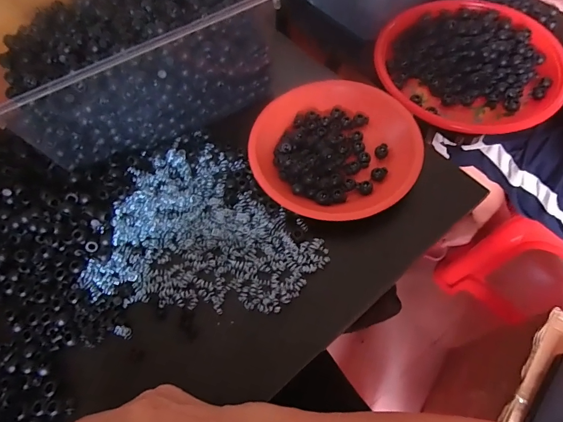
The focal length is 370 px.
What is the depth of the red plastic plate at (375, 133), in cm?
43.7
